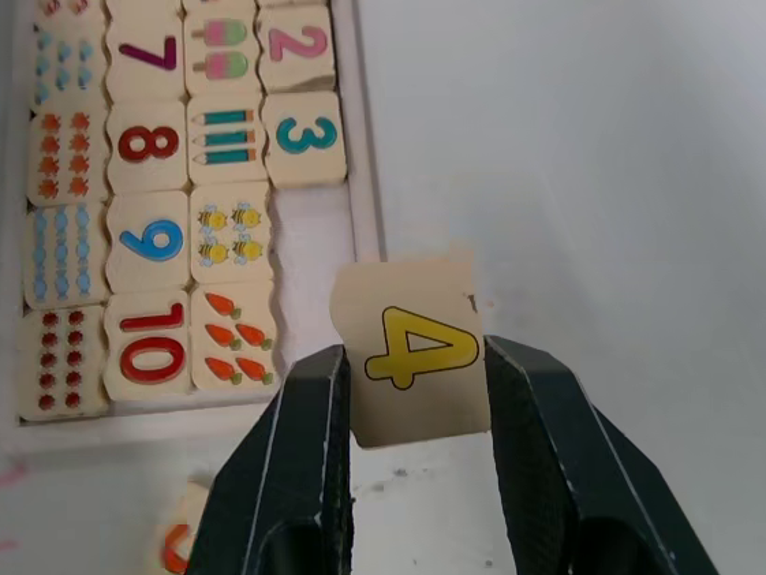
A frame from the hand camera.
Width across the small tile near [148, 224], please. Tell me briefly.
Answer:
Roughly 2.5 cm.
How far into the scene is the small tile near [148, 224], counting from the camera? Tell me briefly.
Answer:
Depth: 18.2 cm.
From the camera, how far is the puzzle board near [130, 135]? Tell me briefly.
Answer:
Close to 18.8 cm.
